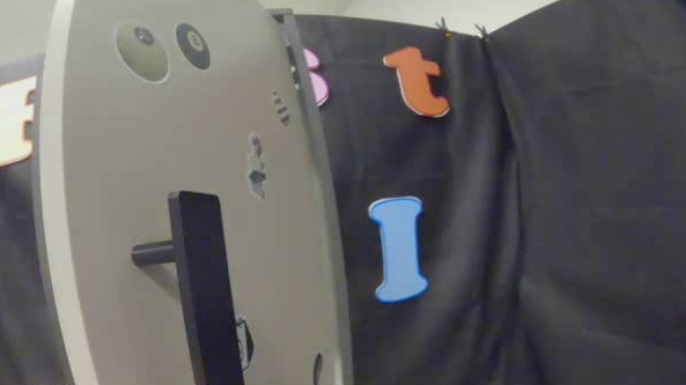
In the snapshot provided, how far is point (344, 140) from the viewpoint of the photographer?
968mm

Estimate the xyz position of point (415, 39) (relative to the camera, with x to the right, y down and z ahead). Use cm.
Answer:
(25.6, -57.3, 111.8)

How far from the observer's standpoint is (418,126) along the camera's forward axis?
1.049 meters

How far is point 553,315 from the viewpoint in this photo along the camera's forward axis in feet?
3.043

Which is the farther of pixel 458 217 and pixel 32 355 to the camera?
pixel 458 217

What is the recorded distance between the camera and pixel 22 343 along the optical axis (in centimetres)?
58.4

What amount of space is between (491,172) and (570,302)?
47.4 centimetres

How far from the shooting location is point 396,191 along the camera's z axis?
0.994 metres

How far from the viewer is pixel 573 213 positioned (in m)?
0.918

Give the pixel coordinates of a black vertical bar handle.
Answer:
(208,332)

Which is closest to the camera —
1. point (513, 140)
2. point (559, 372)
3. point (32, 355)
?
point (32, 355)

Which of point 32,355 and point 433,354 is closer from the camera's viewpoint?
point 32,355

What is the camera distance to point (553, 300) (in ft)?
3.086

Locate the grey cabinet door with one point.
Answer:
(132, 238)

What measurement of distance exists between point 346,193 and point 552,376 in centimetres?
84.7

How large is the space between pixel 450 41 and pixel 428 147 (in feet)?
1.607

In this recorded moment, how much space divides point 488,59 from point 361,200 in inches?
30.83

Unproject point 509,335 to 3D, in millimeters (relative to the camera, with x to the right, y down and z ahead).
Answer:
(557, 470, 1052)

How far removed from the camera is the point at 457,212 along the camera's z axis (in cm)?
105.1
